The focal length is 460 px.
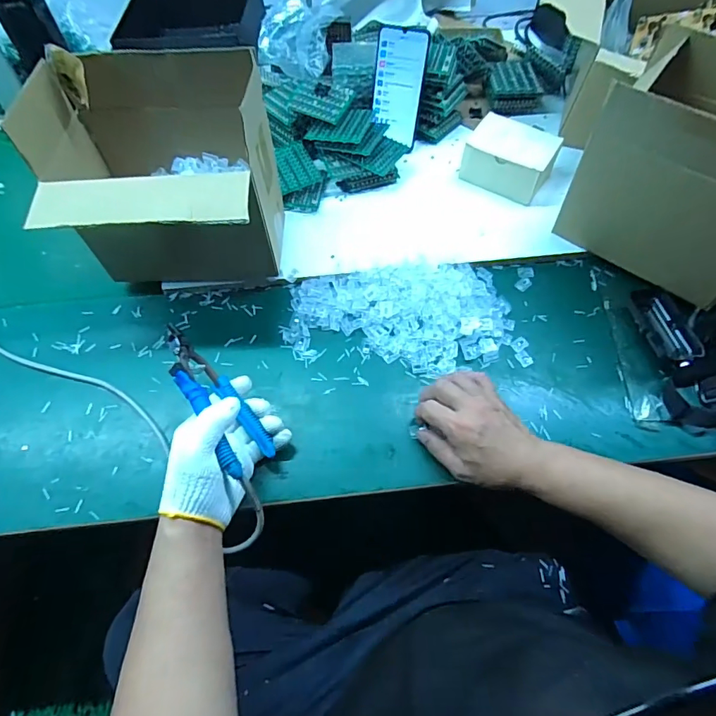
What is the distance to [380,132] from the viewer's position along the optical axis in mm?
686

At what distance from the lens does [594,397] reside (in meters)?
0.568

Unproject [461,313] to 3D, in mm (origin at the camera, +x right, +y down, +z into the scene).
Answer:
(134, -57, 595)

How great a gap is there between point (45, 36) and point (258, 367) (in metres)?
0.670

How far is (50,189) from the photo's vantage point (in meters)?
0.491

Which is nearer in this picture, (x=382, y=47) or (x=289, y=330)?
(x=289, y=330)

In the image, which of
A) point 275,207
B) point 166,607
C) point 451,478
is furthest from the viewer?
point 275,207

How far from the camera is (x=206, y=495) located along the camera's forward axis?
442 mm

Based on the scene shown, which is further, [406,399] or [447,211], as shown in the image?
[447,211]

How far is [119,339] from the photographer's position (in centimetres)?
60.9

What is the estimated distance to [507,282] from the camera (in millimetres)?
646

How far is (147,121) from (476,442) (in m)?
0.549

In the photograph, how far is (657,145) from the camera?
498mm

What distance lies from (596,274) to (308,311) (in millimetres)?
412

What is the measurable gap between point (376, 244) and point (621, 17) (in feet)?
1.525

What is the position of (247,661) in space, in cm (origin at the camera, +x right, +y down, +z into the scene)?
(-12.9, 35.6, 54.1)

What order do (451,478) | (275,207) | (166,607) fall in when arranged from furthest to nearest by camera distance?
1. (275,207)
2. (451,478)
3. (166,607)

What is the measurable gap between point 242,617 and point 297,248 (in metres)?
0.491

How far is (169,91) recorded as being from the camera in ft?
1.811

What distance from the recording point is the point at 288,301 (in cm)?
62.9

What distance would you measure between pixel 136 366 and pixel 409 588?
0.445 m

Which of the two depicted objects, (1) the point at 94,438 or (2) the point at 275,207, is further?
(2) the point at 275,207

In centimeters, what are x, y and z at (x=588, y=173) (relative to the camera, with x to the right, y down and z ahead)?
(28.5, -22.8, 57.0)
